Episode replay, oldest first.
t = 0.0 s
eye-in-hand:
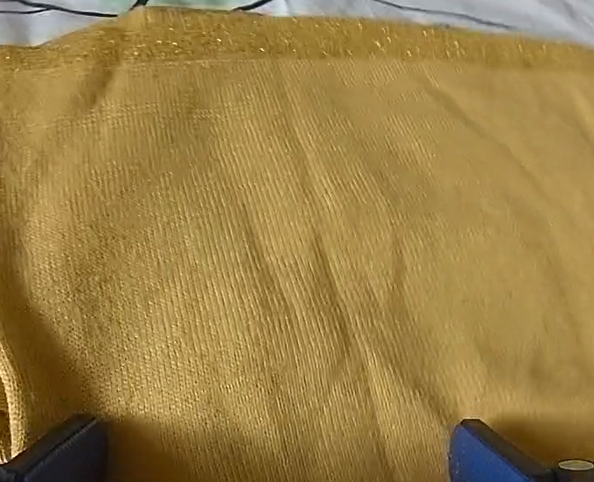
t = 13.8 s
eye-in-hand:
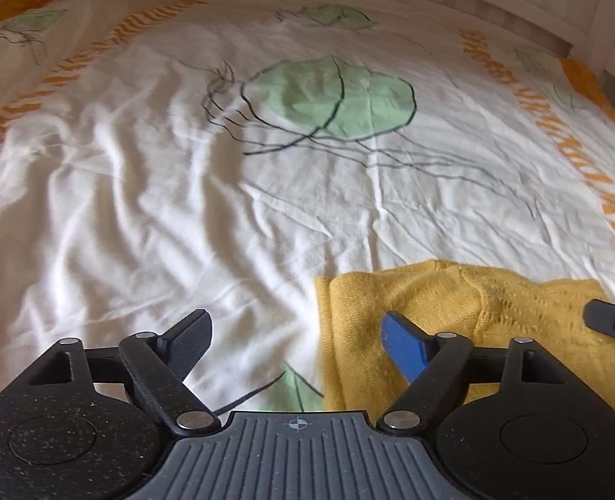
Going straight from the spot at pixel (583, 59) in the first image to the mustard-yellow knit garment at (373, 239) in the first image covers one hundred fifty-six millimetres.
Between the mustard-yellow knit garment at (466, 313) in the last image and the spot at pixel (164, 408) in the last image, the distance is one hundred sixty-one millimetres.
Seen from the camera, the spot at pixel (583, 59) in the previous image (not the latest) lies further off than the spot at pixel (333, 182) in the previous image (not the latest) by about sixty-seven millimetres.
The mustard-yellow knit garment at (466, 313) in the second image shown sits one hundred seventy-five millimetres from the camera.
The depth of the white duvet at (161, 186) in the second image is two hundred fifty-eight millimetres.
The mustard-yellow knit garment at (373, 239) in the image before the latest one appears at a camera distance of one hundred ninety-one millimetres.
